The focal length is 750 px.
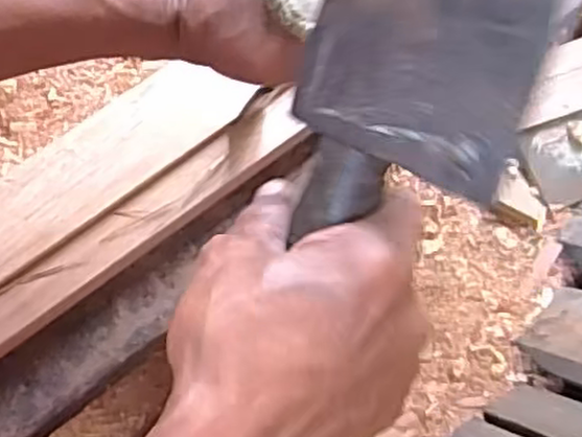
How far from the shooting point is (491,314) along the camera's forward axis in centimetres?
122.4

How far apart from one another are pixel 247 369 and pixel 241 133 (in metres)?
0.344

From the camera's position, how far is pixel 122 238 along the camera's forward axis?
1.799 feet

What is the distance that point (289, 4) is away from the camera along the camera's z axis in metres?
0.353

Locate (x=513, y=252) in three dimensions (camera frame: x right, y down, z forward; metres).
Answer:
(0.325, 0.050, 1.240)

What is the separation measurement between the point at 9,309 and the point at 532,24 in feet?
1.315

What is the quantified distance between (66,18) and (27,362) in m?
0.300

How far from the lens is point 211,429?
0.257m

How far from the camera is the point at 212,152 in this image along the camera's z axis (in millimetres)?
578

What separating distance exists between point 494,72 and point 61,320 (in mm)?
418

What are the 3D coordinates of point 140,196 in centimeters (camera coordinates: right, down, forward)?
(-11.4, -1.7, 55.3)

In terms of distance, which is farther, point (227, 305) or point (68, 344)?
point (68, 344)

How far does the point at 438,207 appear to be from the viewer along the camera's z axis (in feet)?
4.050

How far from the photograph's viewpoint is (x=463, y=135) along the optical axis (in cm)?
26.5

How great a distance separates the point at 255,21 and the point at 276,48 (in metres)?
0.017

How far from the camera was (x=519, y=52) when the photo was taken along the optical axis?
0.256 m

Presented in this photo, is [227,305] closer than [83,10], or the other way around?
[227,305]

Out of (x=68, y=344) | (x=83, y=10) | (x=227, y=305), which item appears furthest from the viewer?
(x=68, y=344)

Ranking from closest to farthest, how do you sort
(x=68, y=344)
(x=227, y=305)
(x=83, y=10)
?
(x=227, y=305)
(x=83, y=10)
(x=68, y=344)

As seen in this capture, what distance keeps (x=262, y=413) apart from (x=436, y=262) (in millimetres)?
989

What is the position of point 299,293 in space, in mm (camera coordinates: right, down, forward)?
(1, 26, 274)

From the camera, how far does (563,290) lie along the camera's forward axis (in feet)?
4.047
